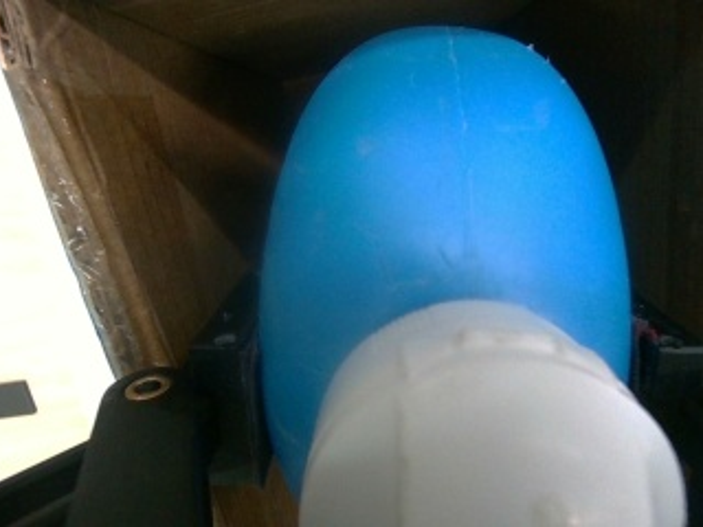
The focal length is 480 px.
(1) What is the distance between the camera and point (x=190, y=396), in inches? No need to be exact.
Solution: ~3 inches
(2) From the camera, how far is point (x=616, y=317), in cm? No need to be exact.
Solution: ~7 centimetres
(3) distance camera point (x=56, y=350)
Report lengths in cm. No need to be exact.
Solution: ~28 centimetres
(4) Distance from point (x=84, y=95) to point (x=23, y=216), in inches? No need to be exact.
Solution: ~9 inches
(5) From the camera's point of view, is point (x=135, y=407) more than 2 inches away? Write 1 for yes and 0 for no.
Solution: 1
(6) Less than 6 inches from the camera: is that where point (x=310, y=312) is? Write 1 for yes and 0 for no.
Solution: 1
